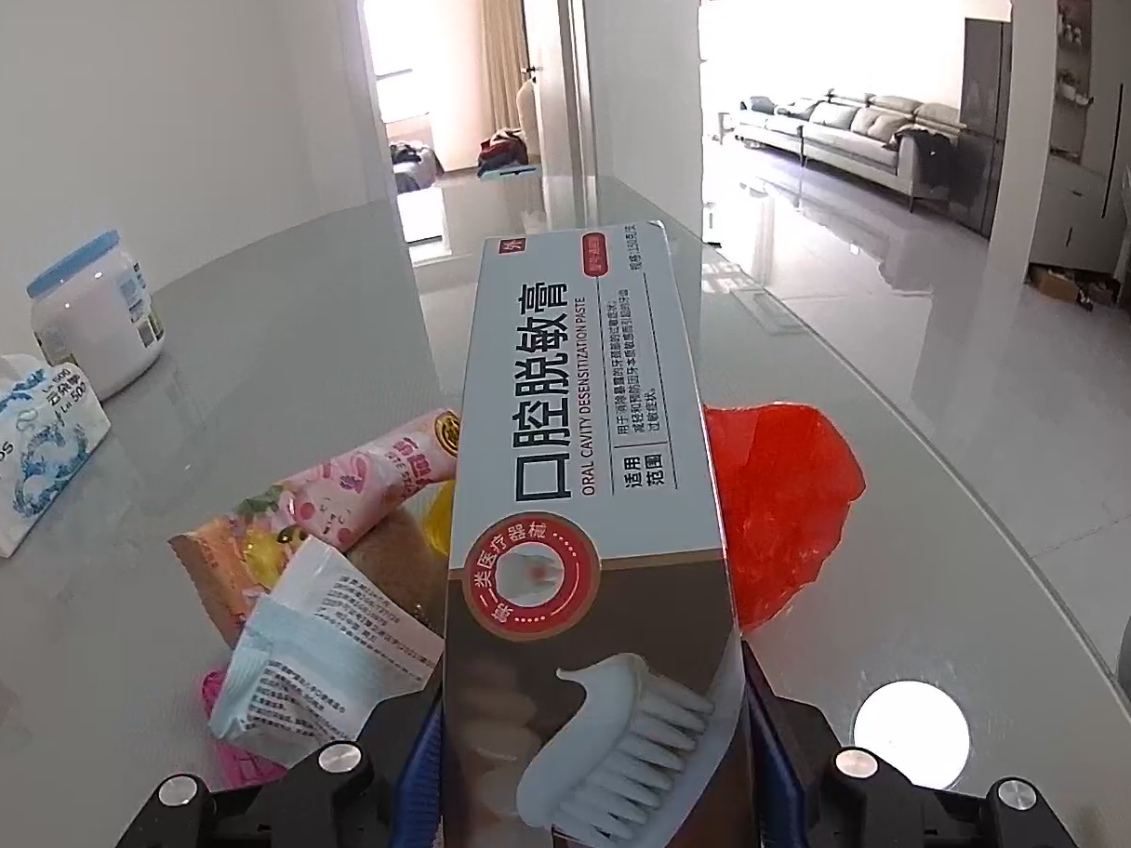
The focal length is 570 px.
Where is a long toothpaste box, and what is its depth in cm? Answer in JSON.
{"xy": [601, 843], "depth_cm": 7.8}
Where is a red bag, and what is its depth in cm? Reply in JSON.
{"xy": [787, 474], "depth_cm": 15.8}
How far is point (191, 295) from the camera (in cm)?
64.1
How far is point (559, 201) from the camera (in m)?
0.701
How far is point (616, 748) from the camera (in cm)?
8.5
